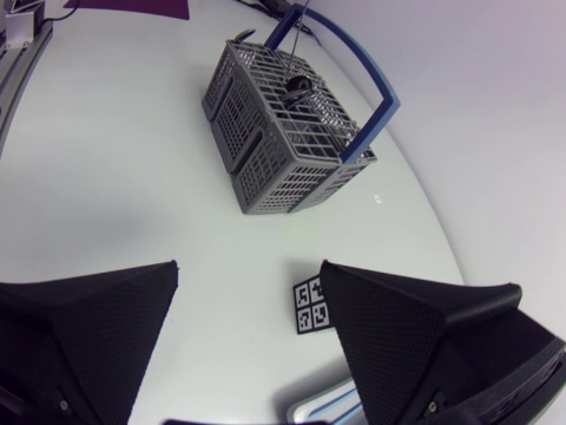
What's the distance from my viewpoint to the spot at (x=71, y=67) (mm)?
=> 283 mm
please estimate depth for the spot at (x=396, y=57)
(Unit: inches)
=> 27.0 in
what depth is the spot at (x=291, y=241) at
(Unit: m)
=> 0.348 m
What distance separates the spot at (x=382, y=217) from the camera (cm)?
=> 49.1 cm
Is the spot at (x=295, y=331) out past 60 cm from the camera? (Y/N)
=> N
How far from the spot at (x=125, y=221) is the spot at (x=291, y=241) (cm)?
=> 20.4 cm
